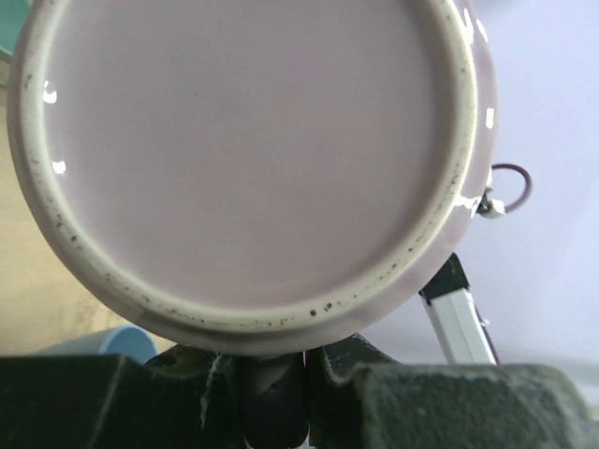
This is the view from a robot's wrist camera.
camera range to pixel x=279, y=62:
74 millimeters
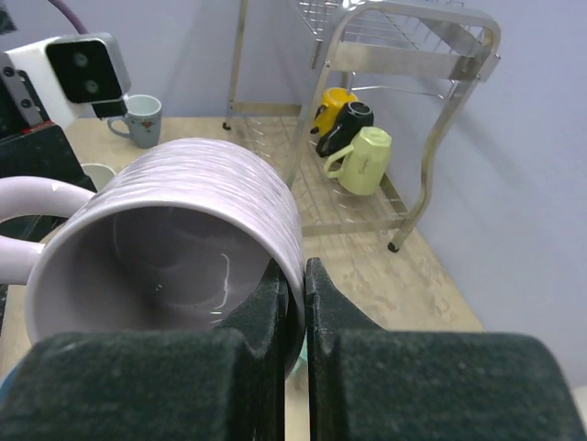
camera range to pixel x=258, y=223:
113 millimeters
